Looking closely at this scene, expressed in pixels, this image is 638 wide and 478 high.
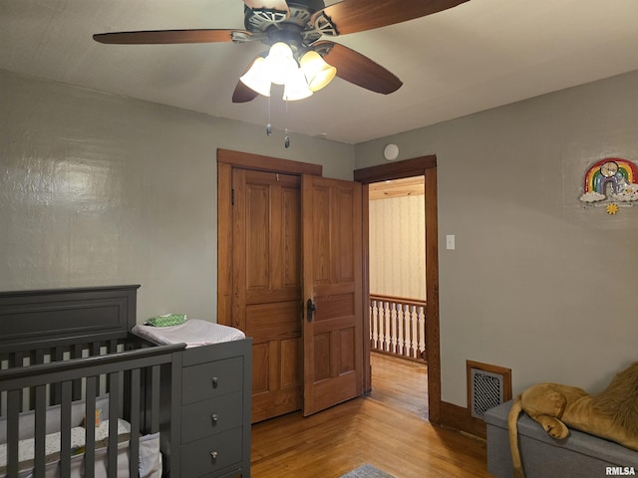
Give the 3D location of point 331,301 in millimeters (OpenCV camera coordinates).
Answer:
(110, 548, 3547)

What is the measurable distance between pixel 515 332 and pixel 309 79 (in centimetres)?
222

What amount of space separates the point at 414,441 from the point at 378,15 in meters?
2.72

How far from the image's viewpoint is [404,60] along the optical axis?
2113 millimetres

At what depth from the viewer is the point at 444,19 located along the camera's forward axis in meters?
1.72

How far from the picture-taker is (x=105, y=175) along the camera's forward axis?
2506 millimetres

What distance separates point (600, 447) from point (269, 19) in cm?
242

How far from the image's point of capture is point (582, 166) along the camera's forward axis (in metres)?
2.46

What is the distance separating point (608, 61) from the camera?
215 centimetres

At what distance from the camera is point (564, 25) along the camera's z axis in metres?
1.78

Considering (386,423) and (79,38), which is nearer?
(79,38)

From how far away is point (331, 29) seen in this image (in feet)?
4.49

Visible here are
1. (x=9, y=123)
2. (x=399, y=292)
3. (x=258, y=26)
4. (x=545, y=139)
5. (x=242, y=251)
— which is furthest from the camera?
(x=399, y=292)

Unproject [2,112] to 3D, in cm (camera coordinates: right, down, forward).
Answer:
(-172, -69, 219)

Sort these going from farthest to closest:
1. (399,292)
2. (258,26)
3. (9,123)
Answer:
(399,292)
(9,123)
(258,26)

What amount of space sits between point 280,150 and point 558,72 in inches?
79.1

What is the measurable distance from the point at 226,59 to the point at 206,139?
0.97m

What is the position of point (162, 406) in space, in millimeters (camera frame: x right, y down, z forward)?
(-830, 893, 2145)

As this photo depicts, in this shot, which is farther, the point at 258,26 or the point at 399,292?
the point at 399,292

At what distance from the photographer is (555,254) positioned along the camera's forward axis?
2561 millimetres

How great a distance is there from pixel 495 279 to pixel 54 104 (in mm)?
3034

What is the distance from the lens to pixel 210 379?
2.18 meters
